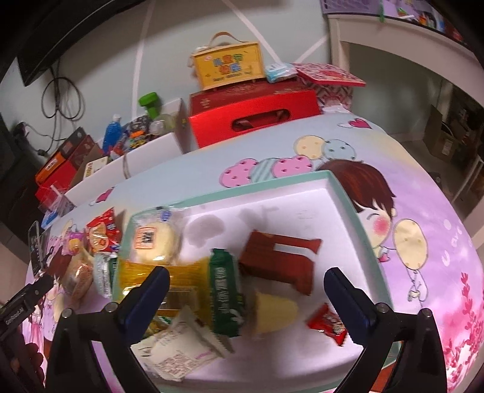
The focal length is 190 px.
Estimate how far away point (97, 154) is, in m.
0.551
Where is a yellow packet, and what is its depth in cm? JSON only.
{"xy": [189, 276], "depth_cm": 15.9}
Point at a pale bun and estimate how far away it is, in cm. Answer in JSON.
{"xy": [154, 239], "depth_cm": 19.4}
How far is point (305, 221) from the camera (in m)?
0.216
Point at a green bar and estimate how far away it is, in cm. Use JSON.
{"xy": [224, 290], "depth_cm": 14.2}
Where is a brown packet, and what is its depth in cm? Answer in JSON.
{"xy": [281, 263], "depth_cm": 16.5}
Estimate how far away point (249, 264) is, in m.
0.170
